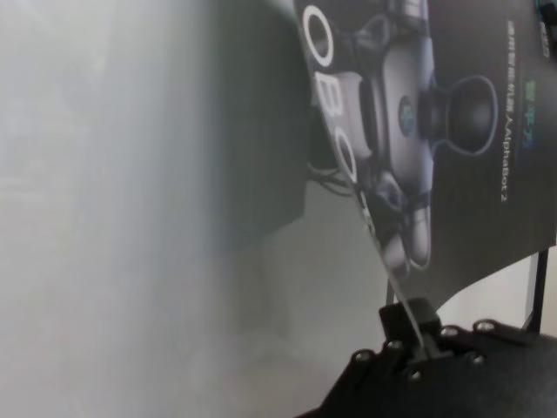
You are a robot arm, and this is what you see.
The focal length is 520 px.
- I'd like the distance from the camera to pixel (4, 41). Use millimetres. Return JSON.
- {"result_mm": 176}
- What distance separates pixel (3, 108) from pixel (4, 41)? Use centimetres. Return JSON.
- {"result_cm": 2.2}
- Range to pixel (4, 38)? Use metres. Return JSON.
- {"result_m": 0.176}
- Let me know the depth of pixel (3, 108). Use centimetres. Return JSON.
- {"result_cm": 18.0}
